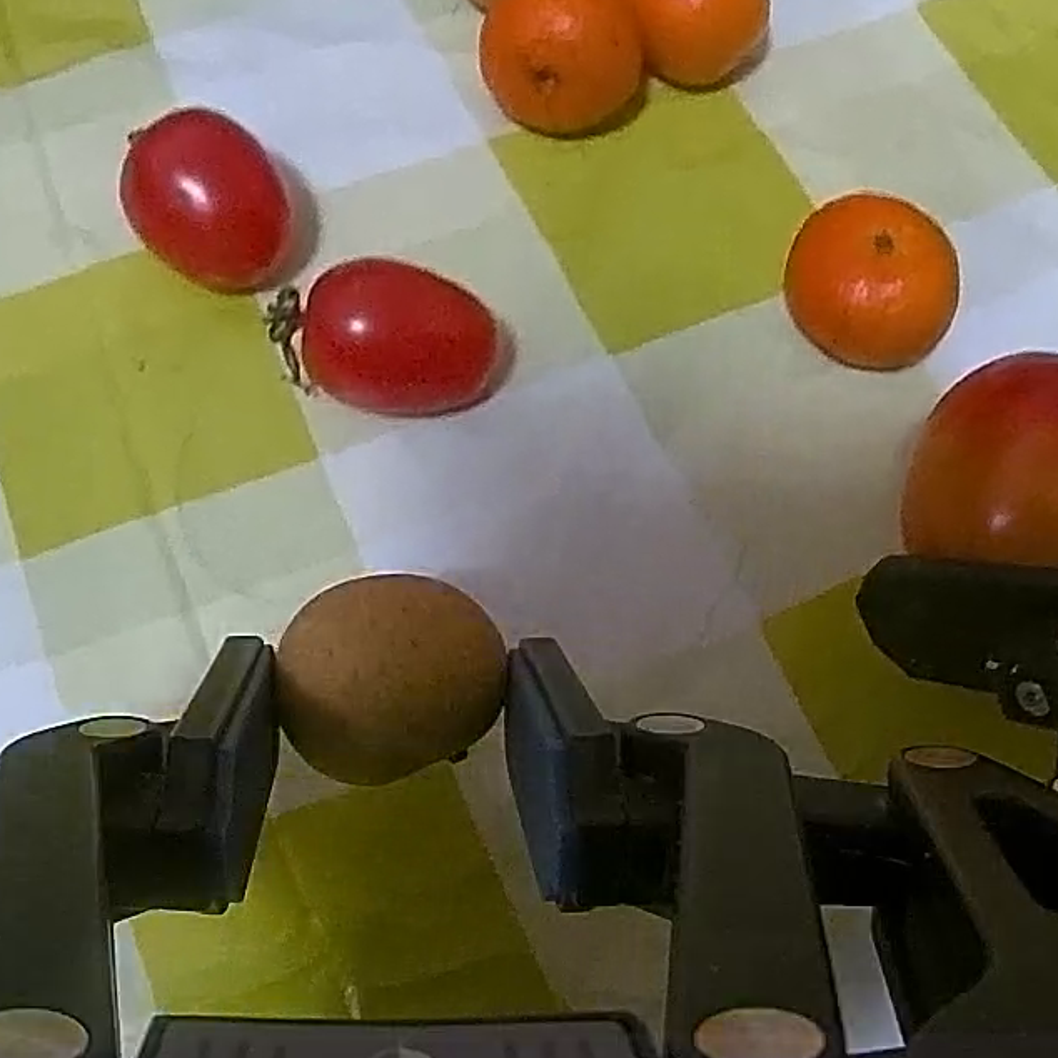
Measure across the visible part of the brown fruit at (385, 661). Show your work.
Actual size ≈ 2.5 cm
Edge pixels: (354, 579), (426, 768)
Size in the image = √((426 − 354)² + (768 − 579)²) = 202 px
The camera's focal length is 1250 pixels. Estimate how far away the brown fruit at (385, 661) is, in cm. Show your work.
Depth = focal length × actual size / size in the image = 1250 × 2.5 / 202 = 15.5 cm
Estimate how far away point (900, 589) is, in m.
0.157
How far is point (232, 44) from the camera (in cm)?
27.4
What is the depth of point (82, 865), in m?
0.082
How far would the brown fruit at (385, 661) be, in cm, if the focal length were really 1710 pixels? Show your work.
Depth = focal length × actual size / size in the image = 1710 × 2.5 / 202 = 21.2 cm
